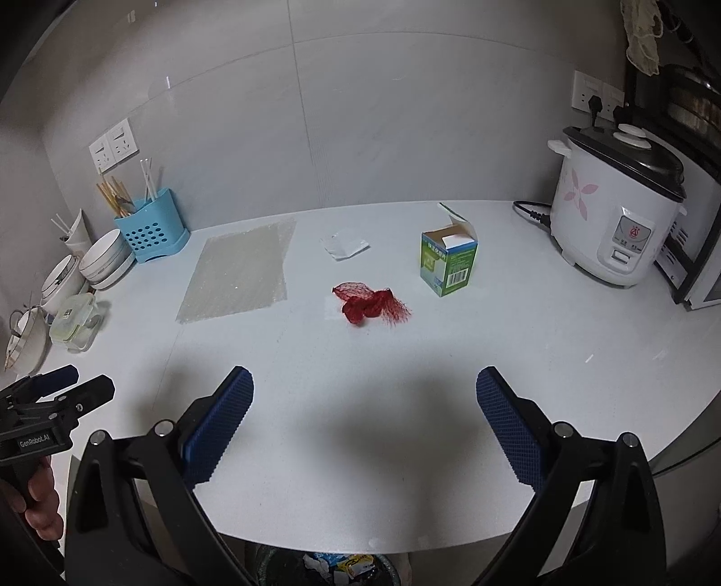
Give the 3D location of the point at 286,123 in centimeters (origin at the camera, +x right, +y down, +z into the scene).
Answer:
(-14.2, -29.8, 40.6)

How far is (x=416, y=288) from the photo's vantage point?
0.37 meters

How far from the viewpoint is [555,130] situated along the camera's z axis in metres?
0.39

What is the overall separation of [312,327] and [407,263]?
0.548 feet

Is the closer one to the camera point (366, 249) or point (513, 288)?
point (513, 288)

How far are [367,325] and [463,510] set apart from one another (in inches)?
9.27

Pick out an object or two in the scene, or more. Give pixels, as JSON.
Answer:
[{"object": "small clear wrapper", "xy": [345, 244]}, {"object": "mesh trash bin", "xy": [325, 566]}, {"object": "red mesh net", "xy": [370, 303]}, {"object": "white rice cooker", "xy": [618, 217]}]

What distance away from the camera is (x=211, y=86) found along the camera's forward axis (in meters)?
0.33

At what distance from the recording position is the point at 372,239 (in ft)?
1.49

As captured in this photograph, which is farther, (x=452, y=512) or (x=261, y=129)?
(x=261, y=129)

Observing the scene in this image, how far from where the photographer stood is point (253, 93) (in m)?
0.35

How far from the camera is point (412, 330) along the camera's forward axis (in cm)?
32.4

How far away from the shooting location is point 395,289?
37.2 centimetres

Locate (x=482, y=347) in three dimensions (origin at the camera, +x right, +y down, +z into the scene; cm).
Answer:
(13.3, 6.2, 29.7)

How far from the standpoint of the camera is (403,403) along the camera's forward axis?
26.3cm

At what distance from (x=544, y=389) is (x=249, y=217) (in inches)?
23.64

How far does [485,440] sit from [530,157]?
51.8cm

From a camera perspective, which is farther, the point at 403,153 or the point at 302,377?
the point at 403,153
